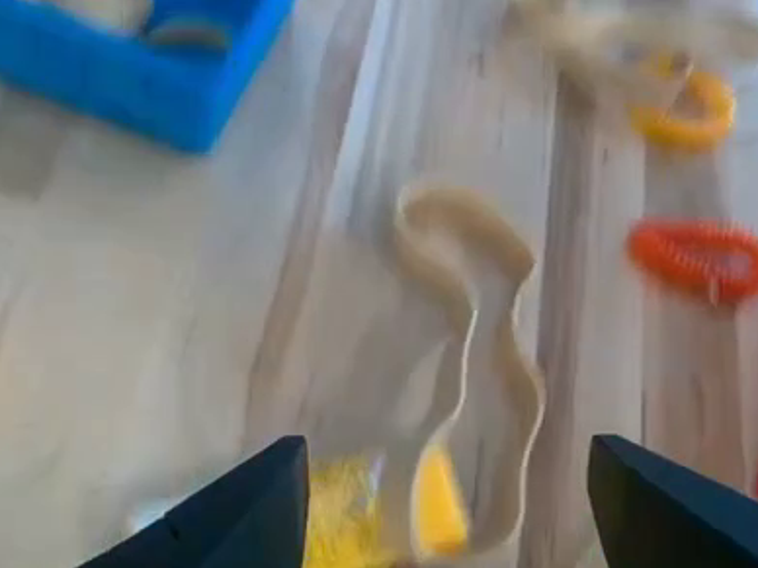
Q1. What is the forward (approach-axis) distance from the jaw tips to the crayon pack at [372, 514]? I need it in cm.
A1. 6.3 centimetres.

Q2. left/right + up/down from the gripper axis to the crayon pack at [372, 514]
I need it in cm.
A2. Left 2.0 centimetres, down 5.7 centimetres.

